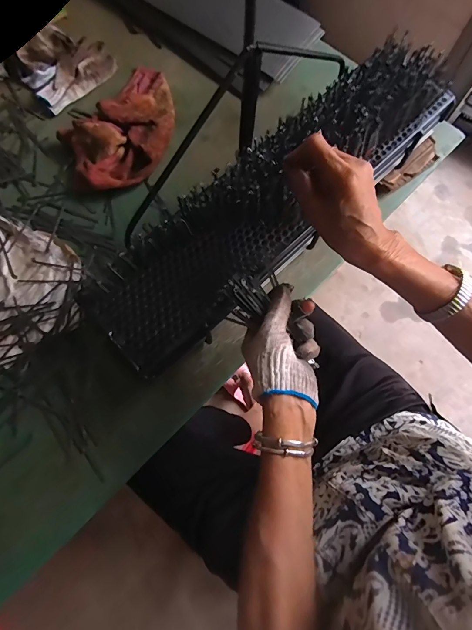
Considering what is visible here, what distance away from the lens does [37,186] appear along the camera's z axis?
1.856ft

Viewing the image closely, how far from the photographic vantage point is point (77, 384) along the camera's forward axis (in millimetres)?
473

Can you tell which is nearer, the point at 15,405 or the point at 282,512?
the point at 282,512

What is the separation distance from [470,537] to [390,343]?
92.6 centimetres

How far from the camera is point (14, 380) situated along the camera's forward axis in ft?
1.536

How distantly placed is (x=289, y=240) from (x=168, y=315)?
18.6cm

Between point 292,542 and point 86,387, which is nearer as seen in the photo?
point 292,542

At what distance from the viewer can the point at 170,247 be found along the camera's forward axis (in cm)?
42.9

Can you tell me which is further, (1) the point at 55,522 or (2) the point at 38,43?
(2) the point at 38,43

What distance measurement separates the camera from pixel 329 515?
377 millimetres

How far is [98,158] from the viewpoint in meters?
0.548

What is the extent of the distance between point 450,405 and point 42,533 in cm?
112.6

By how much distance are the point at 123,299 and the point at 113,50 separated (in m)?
0.552

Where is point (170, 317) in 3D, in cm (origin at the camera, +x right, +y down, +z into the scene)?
(-7.9, 0.3, 41.0)

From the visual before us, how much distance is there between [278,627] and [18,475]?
1.196 feet

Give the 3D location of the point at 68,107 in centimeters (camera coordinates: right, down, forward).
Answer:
(-30.6, -37.9, 61.5)

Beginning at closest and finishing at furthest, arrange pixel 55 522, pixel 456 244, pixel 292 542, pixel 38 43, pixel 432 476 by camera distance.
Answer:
1. pixel 292 542
2. pixel 432 476
3. pixel 55 522
4. pixel 38 43
5. pixel 456 244

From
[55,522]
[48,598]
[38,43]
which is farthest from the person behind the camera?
[48,598]

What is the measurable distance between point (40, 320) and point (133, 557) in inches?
29.54

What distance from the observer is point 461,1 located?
104.7 centimetres

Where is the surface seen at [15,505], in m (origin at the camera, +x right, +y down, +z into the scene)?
(-0.284, 0.245, 0.434)

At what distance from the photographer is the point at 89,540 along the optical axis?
2.908ft

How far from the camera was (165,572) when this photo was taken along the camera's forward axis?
894 millimetres
